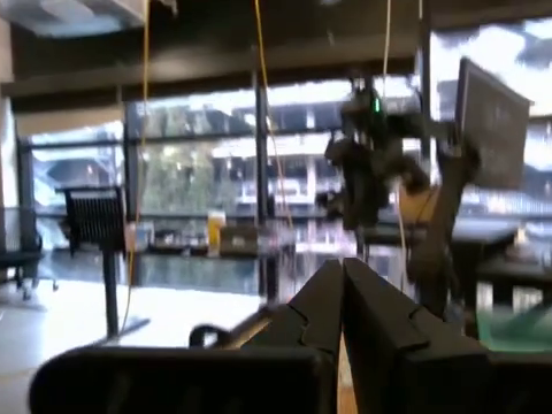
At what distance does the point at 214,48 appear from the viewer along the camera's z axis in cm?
378.6

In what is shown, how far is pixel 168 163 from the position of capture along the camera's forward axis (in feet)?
13.693

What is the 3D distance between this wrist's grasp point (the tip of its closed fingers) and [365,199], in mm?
456

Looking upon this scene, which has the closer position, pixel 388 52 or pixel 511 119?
pixel 511 119

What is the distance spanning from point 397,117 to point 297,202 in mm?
3072

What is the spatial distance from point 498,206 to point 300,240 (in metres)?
1.830

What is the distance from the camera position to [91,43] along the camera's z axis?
426.7 centimetres

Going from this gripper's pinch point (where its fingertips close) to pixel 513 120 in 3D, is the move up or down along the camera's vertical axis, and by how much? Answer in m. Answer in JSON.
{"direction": "up", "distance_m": 0.345}

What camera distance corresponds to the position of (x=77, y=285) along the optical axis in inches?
191.83

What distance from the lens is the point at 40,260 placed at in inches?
196.80

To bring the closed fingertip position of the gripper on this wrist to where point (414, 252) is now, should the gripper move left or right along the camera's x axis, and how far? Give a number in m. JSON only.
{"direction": "right", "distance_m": 0.263}

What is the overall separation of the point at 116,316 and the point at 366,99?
11.012 feet

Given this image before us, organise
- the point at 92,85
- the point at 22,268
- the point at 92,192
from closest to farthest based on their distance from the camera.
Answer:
the point at 92,192, the point at 92,85, the point at 22,268

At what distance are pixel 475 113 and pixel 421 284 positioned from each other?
0.698 meters

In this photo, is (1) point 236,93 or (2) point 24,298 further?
(2) point 24,298

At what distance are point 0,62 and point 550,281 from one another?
5.713 meters

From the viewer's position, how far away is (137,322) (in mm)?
3632

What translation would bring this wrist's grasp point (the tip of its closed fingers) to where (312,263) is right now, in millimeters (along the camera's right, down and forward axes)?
(341, 535, 3511)

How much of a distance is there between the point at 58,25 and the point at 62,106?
876 mm

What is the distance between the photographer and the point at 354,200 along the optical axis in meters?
0.557

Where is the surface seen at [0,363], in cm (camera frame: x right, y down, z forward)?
(-199.5, 114.4, 285.4)

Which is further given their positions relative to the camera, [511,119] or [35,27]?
[35,27]

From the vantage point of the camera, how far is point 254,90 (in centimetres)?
371.6

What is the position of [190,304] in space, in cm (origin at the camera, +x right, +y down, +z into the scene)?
(-91.2, 104.8, 408.6)

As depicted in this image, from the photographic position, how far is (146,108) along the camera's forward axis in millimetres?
4197

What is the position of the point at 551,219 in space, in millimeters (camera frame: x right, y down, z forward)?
(2385, 104, 3005)

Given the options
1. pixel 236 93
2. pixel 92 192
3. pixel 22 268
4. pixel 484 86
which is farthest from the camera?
pixel 22 268
